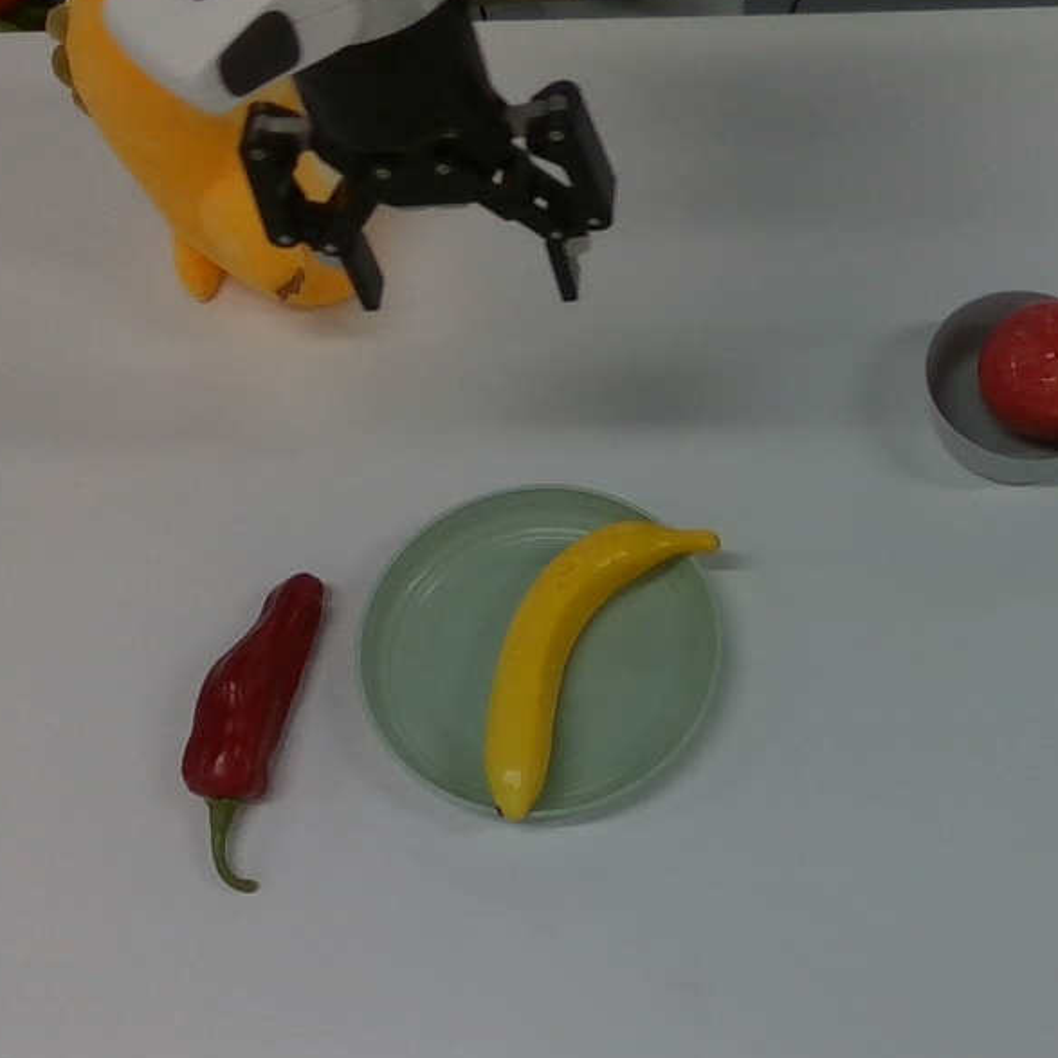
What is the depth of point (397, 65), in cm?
59.3
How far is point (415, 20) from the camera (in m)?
0.597
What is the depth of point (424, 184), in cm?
67.2
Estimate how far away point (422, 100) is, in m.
0.609
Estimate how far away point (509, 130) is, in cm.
65.5
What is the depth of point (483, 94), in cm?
63.5
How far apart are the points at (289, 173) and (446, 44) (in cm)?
10.8
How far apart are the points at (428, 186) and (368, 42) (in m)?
0.087
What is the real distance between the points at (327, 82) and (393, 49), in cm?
2.9
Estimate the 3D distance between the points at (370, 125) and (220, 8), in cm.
7.9
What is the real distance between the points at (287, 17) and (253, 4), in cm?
1.2
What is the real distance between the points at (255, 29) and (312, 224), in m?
0.159
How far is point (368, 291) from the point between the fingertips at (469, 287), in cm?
4.5
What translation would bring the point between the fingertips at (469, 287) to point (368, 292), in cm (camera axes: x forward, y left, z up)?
-0.9, 4.4, -0.4
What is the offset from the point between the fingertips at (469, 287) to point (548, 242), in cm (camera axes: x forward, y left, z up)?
-4.0, -4.2, 1.2
